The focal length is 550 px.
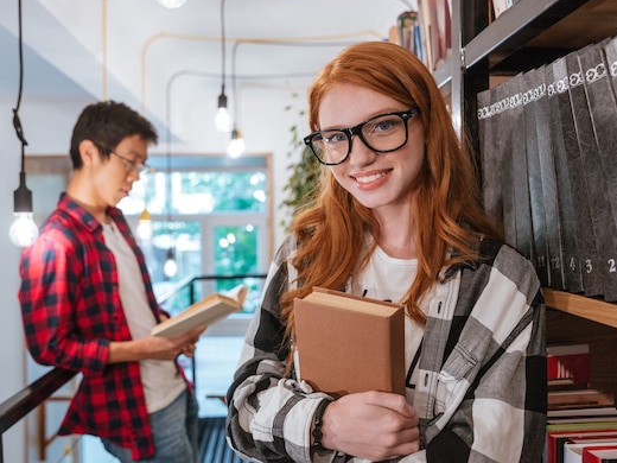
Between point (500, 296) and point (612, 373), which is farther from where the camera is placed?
point (612, 373)

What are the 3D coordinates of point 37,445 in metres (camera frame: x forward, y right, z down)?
(4.12, -2.05, 1.62)

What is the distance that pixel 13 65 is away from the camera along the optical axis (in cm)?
281

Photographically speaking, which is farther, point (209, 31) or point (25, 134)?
point (25, 134)

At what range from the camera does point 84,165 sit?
5.75 ft

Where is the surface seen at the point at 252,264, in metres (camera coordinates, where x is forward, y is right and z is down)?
(6.11, -0.62, 0.36)

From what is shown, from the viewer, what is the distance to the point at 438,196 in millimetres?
913

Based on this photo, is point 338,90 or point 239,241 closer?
point 338,90

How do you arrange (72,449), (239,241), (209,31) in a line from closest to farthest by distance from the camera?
(72,449)
(209,31)
(239,241)

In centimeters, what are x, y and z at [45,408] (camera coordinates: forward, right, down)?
(426, -205, 138)

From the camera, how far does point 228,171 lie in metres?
6.16

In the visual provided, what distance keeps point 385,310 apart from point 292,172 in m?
4.51

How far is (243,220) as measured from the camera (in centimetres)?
615

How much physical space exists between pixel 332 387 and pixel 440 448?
172mm

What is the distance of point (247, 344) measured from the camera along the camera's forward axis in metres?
1.01

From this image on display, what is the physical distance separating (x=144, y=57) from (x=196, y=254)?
10.3 feet

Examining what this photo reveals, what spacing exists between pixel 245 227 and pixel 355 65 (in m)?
5.35

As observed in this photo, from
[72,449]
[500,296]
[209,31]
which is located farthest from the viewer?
[209,31]

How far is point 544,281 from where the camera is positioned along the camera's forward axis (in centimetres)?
81

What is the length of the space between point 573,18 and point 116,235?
1460 mm

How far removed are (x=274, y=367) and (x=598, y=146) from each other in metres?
0.60

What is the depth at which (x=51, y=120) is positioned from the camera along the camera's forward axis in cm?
419

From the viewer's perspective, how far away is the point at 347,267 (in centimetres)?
96
